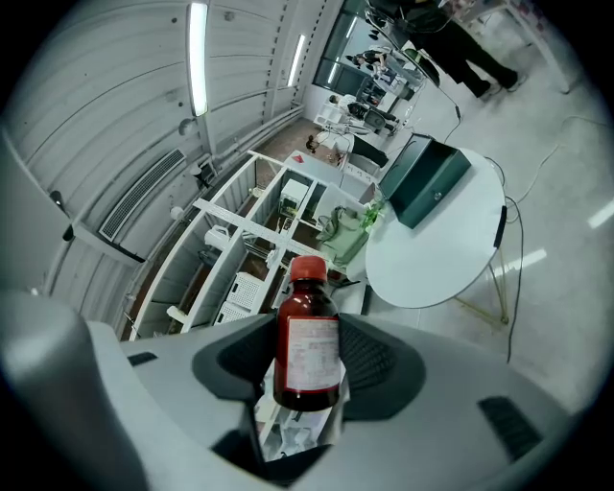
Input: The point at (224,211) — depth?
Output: 48.5 inches
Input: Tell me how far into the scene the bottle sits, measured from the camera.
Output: 3.3 inches
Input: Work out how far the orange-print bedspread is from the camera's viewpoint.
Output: I can't spot any orange-print bedspread.
